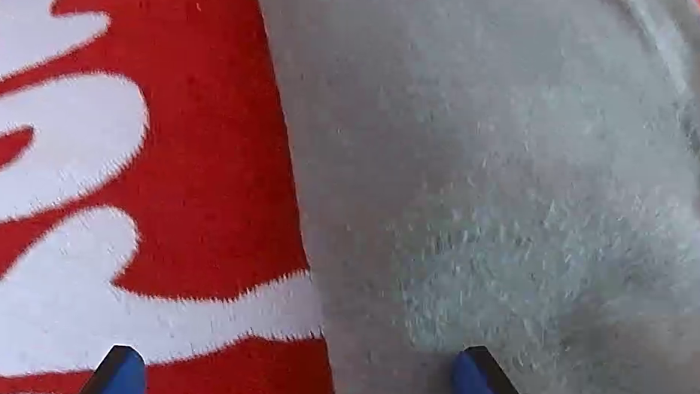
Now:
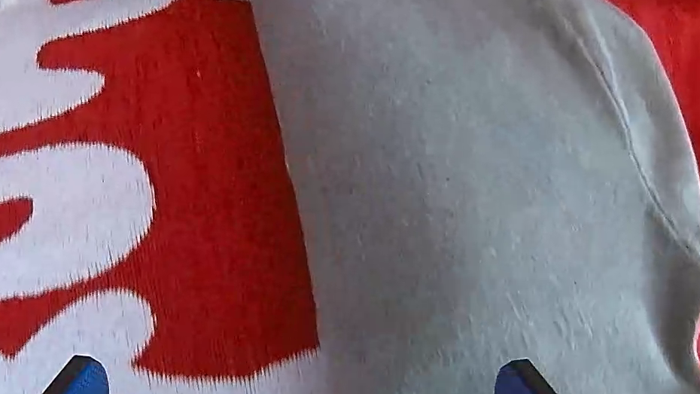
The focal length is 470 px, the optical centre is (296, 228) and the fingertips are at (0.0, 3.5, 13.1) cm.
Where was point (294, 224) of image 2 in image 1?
[283, 142]
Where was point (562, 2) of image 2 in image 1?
out of view
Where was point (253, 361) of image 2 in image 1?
[238, 282]
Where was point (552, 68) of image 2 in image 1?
out of view
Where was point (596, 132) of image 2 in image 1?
[617, 46]
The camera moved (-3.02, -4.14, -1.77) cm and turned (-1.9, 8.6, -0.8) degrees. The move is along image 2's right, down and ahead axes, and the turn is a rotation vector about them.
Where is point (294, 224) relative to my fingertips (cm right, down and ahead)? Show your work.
Match in image 1: (283, 142)
Lens distortion: small
Corrected for the turn = (283, 142) rotated by (1.9, -8.6, 0.8) degrees = (213, 124)
Shift in y = 124 − 224 = -100 px
Pixels from centre = 124 − 228 = -104 px
Depth = (focal length × move down − pixels from centre × move ahead) / shift = (470 × (-4.14) − (-104) × (-1.77)) / (-100) = (-1945.8 − 184.08) / (-100) = -2129.88 / (-100) = 21.3 cm
Right of the camera = (x − centre x) × depth / focal length = (294 − 296) × 21.3 / 470 = -0.1 cm
Down from the camera = (y − centre y) × depth / focal length = (224 − 228) × 21.3 / 470 = -0.2 cm
From the fingertips = (right, down, depth) − fingertips = (-0.1, -0.2, 21.3) − (0.0, 3.5, 13.1) = (-0.1, -3.7, 8.2) cm
Between the fingers? no
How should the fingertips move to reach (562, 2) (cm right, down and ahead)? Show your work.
Match in image 1: out of view, so can't triangulate
Estimated depth ≈ 21.1 cm
Right of the camera ≈ 15.0 cm
Down from the camera ≈ -12.8 cm
From the fingertips = (right, down, depth) − fingertips = (15.0, -12.8, 21.1) − (0.0, 3.5, 13.1) = (15.0, -16.3, 8.0) cm
Between the fingers? no
